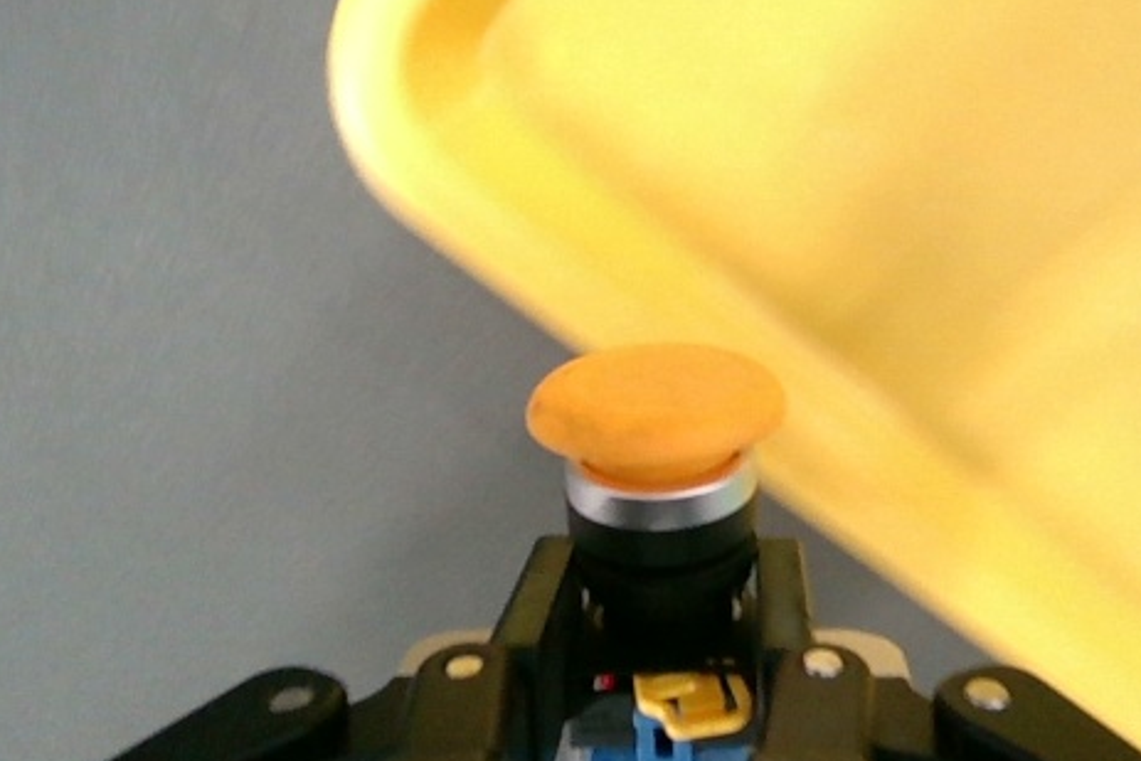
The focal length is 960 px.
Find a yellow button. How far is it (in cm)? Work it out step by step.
Position in the image: (649, 414)
Opposite edges: (528, 418), (779, 418)
Apparent size = 779 - 528 = 251 px
Physical size ~ 3.8 cm
Depth = focal length * physical size / apparent size = 960 * 3.8 / 251 = 14.5 cm
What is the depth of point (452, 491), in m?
0.259
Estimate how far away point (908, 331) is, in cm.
24.4
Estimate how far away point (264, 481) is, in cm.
25.6
